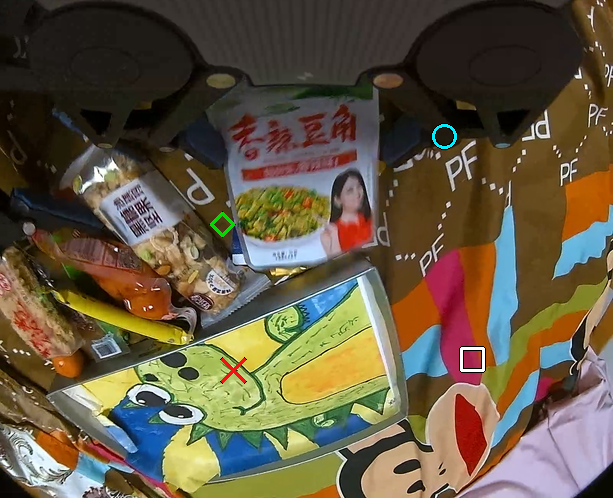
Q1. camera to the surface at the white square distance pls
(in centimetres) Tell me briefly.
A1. 23.3 cm from the camera.

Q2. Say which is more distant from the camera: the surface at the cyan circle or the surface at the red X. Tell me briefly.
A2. The surface at the red X.

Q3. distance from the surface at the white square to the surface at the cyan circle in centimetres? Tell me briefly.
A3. Estimated: 25.4 cm.

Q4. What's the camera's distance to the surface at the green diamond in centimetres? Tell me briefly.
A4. 16.8 cm.

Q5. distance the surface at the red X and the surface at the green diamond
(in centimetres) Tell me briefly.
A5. They're about 14.5 cm apart.

